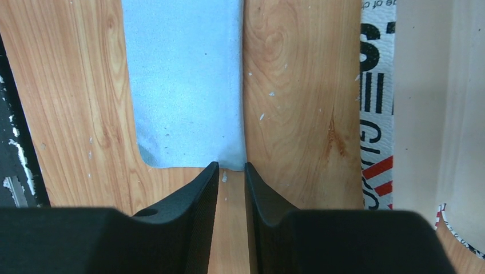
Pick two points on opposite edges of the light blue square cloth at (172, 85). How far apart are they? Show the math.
Actual size ≈ 6.7 cm
Edges: (130, 86), (242, 84)
Apparent size = √((242 − 130)² + (86 − 84)²) = 112 px
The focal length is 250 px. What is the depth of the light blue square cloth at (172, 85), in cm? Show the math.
Distance = focal length × actual size / apparent size = 250 × 6.7 / 112 = 15.0 cm
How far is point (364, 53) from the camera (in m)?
0.084
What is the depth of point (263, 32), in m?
0.128
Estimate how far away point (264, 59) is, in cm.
13.2
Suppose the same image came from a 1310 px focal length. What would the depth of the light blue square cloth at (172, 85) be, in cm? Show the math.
Distance = focal length × actual size / apparent size = 1310 × 6.7 / 112 = 78.4 cm
